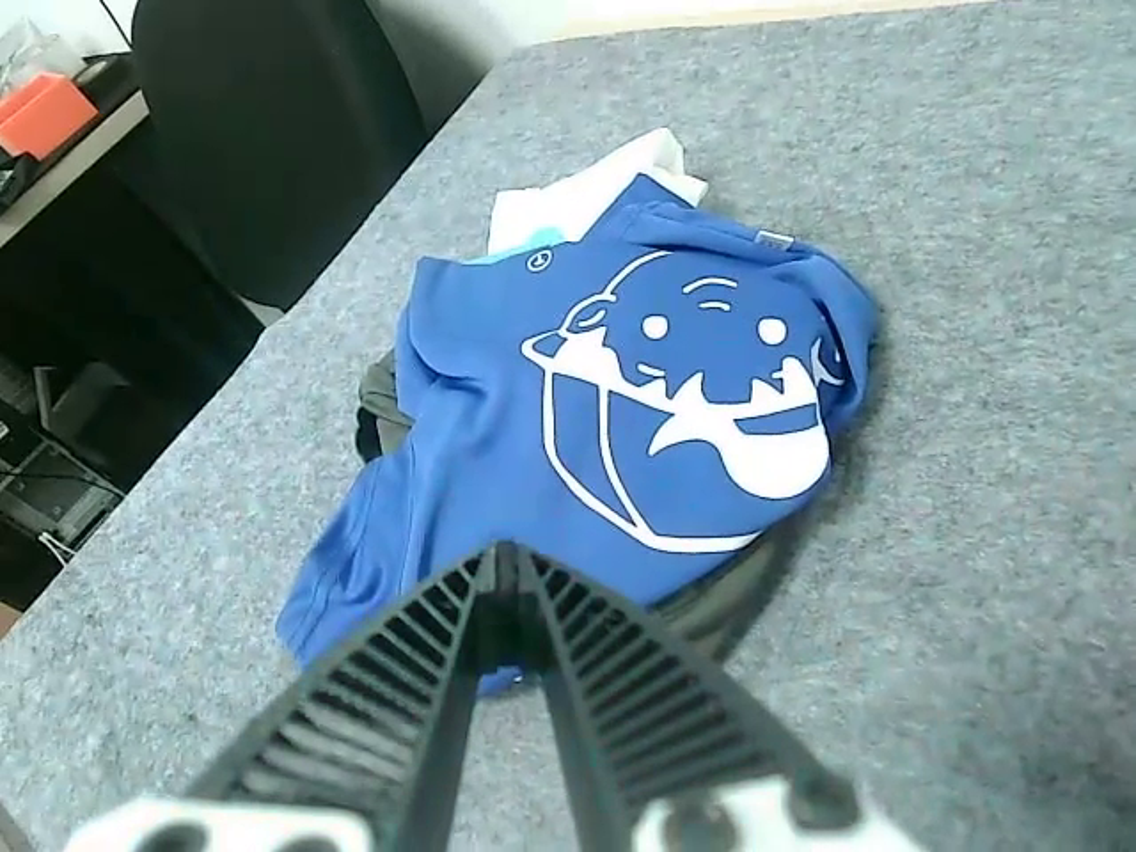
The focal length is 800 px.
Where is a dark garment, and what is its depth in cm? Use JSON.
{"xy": [712, 613], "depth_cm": 27.6}
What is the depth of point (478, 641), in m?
0.116
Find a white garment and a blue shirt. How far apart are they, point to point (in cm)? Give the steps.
White garment: pixel (565, 205), depth ≈ 41.8 cm
Blue shirt: pixel (629, 394), depth ≈ 29.4 cm
Gap across the image ≈ 10.7 cm
Depth gap = 41.8 − 29.4 = 12.4 cm
Straight-line distance = √(gap across the image² + depth gap²) = √(10.7² + 12.4²) = 16.4 cm
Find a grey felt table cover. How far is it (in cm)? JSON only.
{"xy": [945, 643], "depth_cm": 25.8}
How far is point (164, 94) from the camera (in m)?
0.749
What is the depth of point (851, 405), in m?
0.305
